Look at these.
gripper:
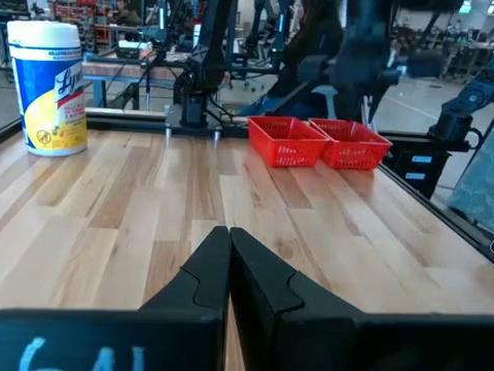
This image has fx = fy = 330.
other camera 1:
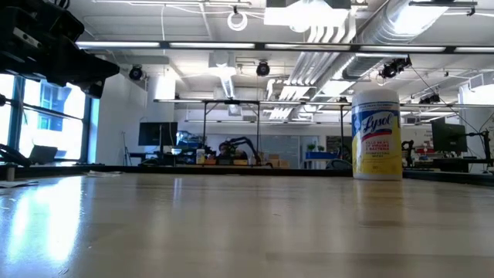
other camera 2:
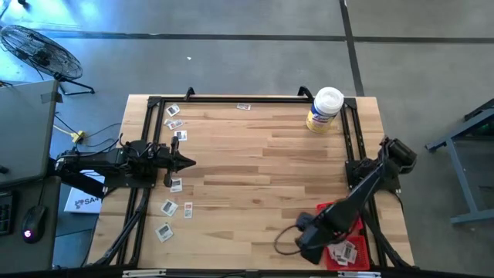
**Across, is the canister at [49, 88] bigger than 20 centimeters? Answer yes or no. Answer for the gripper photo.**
No

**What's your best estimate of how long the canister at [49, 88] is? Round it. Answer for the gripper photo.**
About 21 centimeters

